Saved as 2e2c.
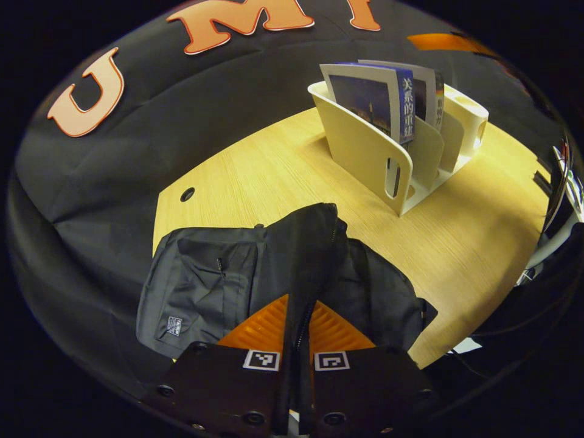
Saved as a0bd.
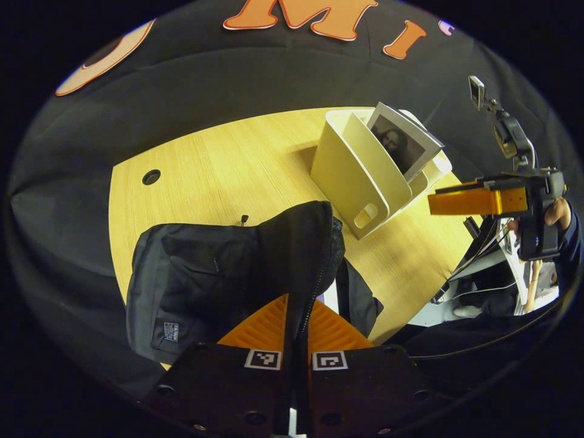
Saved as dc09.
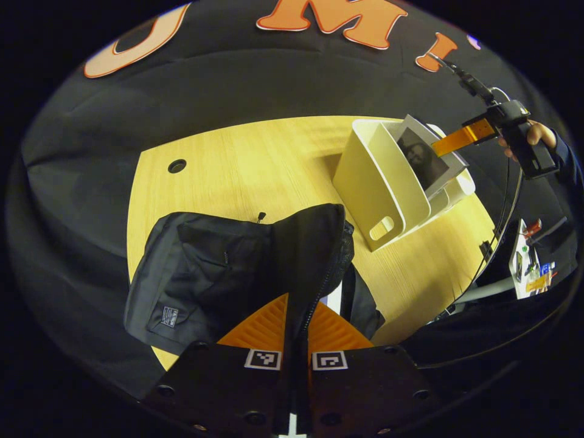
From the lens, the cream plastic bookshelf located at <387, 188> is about 11.5 inches away.
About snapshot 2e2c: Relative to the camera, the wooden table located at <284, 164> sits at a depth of 18.4 inches.
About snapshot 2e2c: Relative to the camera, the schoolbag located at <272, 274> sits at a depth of 10.7 inches.
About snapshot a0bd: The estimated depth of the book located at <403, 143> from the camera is 12.8 inches.
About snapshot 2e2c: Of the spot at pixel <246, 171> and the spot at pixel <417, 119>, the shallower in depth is the spot at pixel <417, 119>.
